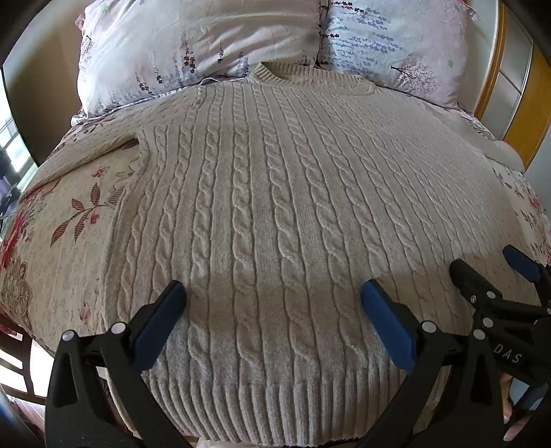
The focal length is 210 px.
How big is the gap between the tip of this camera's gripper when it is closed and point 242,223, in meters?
0.04

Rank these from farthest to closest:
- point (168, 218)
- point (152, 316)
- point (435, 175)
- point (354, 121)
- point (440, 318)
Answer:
point (354, 121) > point (435, 175) > point (168, 218) > point (440, 318) > point (152, 316)

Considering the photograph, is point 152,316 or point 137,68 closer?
point 152,316

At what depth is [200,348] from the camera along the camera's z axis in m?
0.09

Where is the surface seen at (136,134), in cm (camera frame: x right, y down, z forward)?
(-16.6, -11.0, 19.7)

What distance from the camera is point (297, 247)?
0.13m

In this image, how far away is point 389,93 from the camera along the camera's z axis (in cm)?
30.4

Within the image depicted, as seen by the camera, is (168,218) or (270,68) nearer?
(168,218)

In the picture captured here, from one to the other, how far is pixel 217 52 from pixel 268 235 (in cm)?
34.1

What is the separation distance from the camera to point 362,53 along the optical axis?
0.944 ft

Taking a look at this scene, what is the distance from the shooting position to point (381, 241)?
0.418 feet

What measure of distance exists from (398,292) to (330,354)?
56 mm

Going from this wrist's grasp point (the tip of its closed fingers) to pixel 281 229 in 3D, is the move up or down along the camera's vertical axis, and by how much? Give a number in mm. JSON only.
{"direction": "up", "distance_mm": 32}

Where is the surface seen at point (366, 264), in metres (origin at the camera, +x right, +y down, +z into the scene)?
(0.056, 0.023, 0.119)

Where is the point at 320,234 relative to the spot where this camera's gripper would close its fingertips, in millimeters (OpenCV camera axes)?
(29, -29, 0)

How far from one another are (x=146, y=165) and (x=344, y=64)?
1.300ft

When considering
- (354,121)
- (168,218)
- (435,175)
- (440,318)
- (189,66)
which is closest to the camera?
(440,318)

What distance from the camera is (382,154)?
184mm

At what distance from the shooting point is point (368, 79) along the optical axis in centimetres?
33.5

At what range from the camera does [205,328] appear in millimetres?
96

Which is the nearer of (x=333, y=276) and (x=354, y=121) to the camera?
(x=333, y=276)

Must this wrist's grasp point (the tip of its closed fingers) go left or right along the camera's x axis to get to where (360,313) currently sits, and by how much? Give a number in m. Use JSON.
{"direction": "right", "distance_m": 0.047}

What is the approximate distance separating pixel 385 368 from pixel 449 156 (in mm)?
267

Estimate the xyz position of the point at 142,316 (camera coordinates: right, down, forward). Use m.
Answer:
(-0.056, 0.039, 0.071)

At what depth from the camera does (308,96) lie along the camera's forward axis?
0.865 ft

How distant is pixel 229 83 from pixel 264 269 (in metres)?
0.32

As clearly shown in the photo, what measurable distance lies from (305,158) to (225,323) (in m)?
0.14
